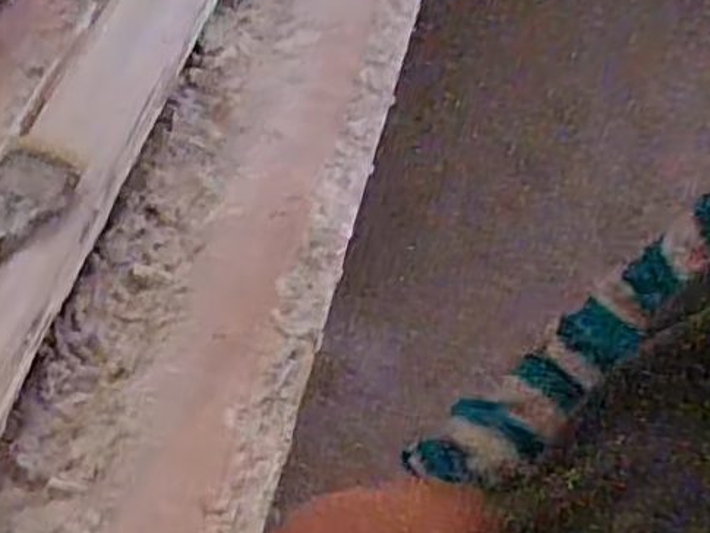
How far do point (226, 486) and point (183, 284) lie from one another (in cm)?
16.1

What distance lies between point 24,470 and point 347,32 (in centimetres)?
50.8

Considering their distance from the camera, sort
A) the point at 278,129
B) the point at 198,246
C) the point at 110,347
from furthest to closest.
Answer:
the point at 278,129, the point at 198,246, the point at 110,347

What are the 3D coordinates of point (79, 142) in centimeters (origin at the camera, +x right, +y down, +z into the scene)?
(-21.4, -9.6, 66.3)

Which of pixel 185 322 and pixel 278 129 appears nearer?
pixel 185 322

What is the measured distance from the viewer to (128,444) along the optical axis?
582mm

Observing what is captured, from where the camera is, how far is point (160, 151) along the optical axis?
2.339ft

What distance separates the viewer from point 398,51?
0.847m

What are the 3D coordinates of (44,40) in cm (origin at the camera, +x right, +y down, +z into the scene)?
(-28.8, -21.1, 78.8)

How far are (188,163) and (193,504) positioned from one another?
28.3cm

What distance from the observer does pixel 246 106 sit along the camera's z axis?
0.759 meters

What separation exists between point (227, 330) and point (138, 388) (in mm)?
83

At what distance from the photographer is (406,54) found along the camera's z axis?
850 mm

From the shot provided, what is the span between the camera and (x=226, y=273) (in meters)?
0.678

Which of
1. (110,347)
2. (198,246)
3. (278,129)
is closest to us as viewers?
(110,347)

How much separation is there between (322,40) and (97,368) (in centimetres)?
40.0

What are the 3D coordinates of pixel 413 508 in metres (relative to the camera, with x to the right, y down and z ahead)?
(0.025, 0.116, 0.439)

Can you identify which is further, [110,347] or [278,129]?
[278,129]

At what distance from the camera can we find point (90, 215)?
0.629 meters

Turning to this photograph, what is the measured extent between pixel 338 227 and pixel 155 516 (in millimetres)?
270

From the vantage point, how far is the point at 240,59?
31.48 inches

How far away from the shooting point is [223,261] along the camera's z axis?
2.237 feet
